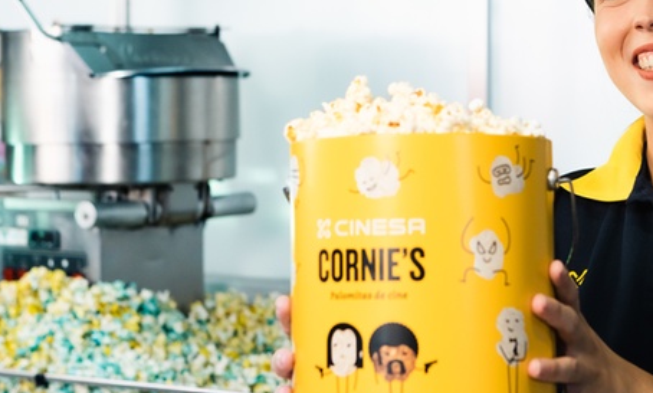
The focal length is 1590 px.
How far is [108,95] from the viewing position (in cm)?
276

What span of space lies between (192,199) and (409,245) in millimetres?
2045

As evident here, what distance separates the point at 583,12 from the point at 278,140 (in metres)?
0.71

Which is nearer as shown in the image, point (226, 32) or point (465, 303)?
point (465, 303)

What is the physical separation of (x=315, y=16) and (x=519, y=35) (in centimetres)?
48

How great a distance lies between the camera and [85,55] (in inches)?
110

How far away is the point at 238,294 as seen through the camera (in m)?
3.01

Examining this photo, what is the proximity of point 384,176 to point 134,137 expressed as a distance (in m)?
1.89

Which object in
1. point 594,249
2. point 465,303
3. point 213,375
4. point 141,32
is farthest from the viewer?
point 141,32

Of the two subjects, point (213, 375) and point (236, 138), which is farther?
point (236, 138)

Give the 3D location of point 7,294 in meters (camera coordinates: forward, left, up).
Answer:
(2.79, 0.55, -0.17)

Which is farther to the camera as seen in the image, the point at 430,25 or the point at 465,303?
the point at 430,25

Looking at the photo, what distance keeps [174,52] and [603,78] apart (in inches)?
30.6

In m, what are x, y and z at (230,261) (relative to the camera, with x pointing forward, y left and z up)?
(3.25, 0.19, -0.13)

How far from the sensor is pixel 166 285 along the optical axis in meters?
2.95

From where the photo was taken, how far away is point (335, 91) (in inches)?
125

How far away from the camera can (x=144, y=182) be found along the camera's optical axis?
9.24 feet

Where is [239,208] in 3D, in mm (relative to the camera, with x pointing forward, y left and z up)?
(3076, 166, -22)

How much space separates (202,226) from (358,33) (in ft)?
1.65

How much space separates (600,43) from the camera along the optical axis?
4.04 feet

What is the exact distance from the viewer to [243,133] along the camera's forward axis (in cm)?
330

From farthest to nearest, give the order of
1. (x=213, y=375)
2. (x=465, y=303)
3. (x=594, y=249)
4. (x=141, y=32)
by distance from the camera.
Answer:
(x=141, y=32)
(x=213, y=375)
(x=594, y=249)
(x=465, y=303)

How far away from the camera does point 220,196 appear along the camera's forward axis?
304 cm
